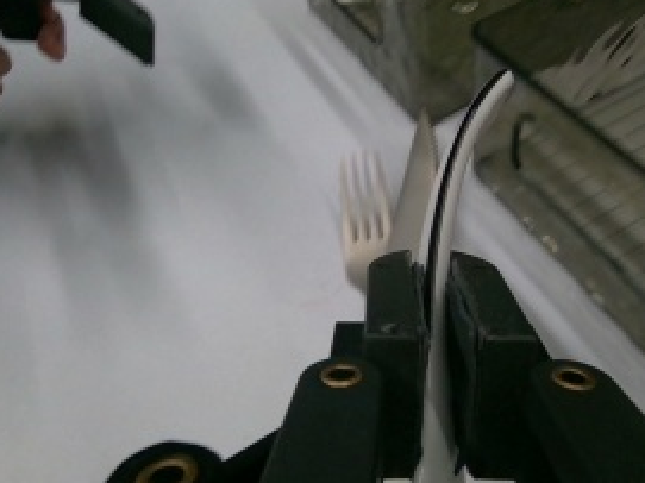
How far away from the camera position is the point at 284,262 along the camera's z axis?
0.24 meters

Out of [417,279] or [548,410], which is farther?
[417,279]

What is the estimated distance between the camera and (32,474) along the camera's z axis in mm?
211

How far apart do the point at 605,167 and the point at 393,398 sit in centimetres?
11.6

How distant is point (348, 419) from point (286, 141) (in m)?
0.24

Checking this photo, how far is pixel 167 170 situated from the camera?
0.29 m

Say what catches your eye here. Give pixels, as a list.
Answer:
- white spoon [465,158]

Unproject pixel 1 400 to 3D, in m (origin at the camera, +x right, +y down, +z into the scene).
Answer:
(-0.137, 0.069, 0.234)

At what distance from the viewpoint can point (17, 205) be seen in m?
0.31

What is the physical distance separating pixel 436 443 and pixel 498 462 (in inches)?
0.40

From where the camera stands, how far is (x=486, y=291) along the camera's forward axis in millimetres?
84

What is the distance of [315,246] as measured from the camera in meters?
0.24

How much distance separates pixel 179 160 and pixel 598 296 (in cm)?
22.4

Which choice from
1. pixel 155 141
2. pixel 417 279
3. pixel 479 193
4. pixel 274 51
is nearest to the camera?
pixel 417 279

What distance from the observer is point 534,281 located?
0.21 m

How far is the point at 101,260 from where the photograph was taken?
26.8 cm

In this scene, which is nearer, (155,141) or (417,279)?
(417,279)

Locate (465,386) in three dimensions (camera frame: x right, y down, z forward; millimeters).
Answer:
(22, 22, 77)
